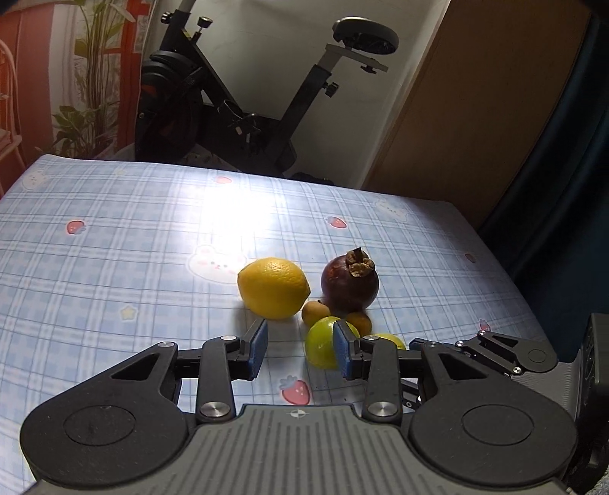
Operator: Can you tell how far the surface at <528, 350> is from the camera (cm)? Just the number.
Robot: 17.3
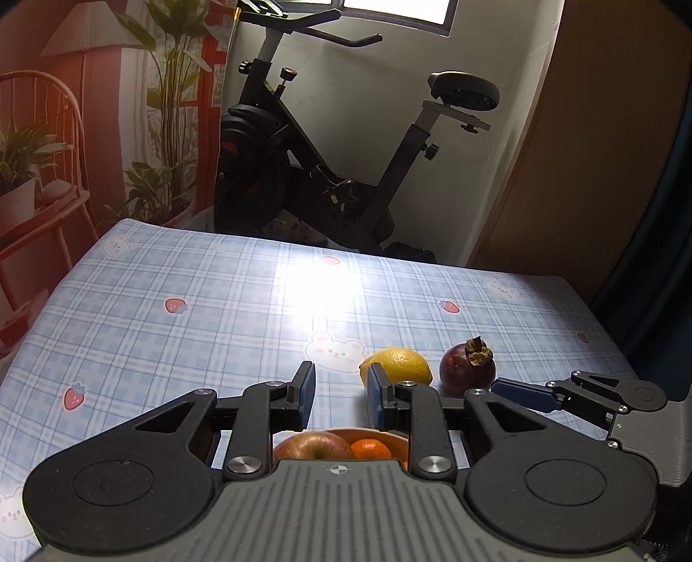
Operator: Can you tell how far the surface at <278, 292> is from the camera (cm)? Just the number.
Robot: 38.5
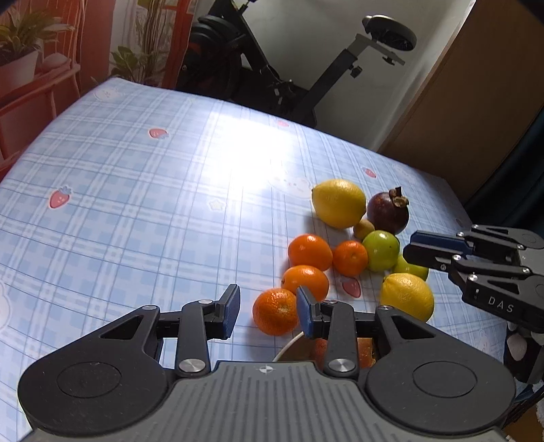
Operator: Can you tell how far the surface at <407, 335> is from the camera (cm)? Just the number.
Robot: 7.7
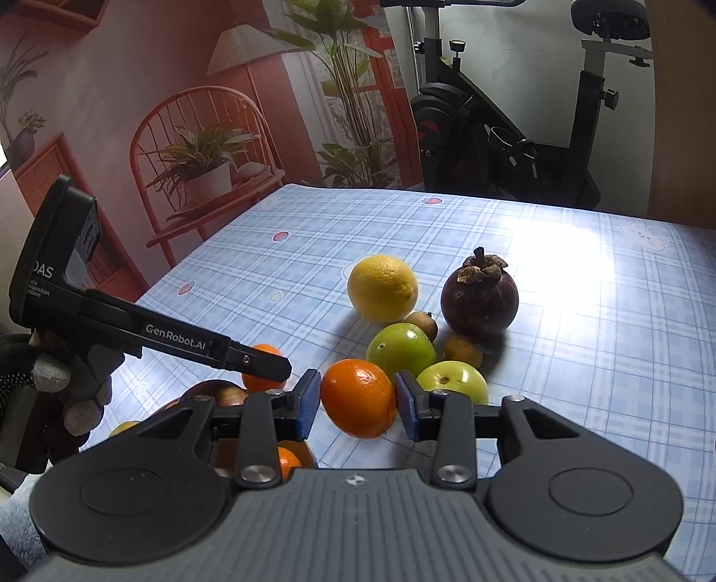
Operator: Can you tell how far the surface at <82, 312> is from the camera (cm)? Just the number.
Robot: 13.0
